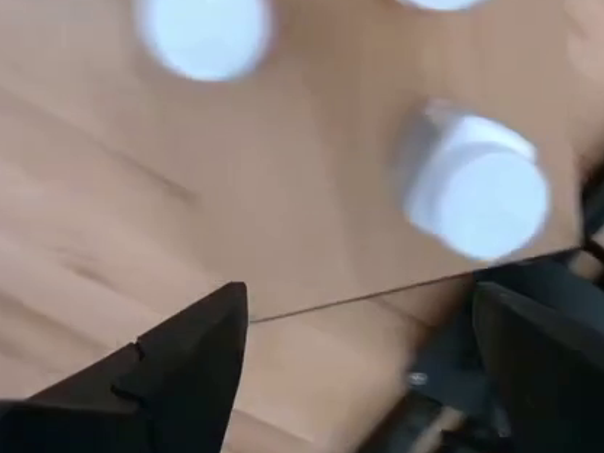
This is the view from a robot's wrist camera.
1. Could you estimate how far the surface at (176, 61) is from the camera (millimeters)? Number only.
148
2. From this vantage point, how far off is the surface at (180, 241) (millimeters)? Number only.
309
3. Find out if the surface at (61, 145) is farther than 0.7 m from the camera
No
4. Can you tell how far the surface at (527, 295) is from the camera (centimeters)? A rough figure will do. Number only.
29
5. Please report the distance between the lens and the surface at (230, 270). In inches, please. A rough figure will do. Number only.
10
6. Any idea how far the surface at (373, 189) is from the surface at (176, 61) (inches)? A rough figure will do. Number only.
5
